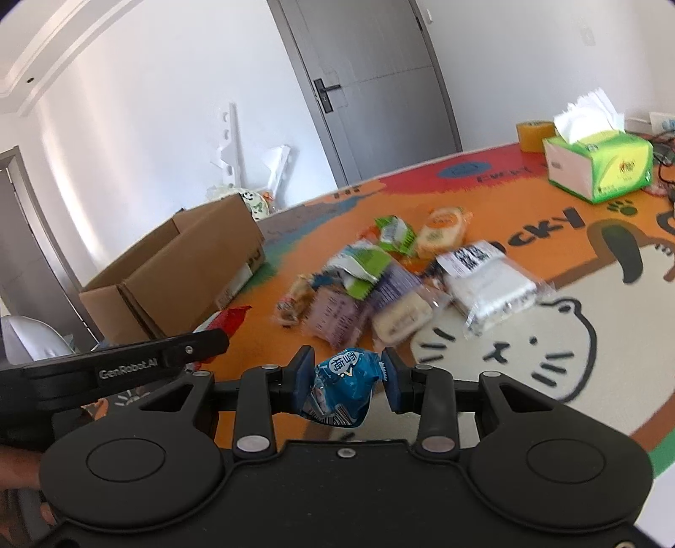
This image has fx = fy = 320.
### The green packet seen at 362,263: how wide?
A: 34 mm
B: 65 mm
A

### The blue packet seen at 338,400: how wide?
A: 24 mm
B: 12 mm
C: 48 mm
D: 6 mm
A

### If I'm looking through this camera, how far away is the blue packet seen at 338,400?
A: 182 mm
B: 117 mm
B

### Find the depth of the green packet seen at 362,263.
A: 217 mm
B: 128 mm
A

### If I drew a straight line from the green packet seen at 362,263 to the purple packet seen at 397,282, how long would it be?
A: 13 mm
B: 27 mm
B

